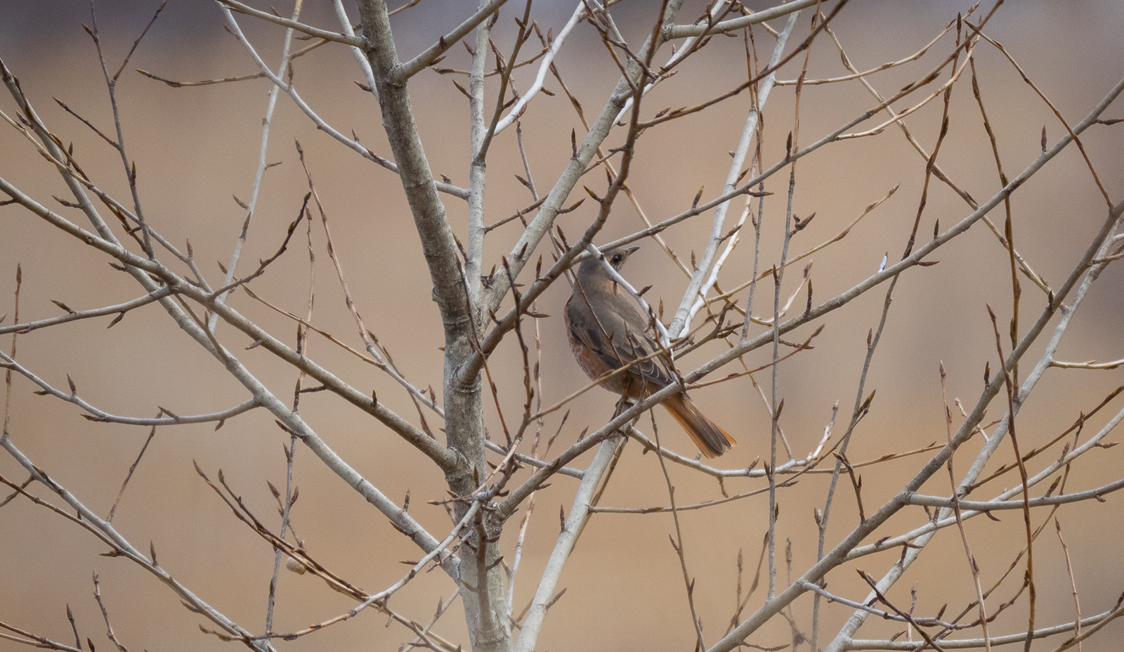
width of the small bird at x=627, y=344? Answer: roughly 2.7 in
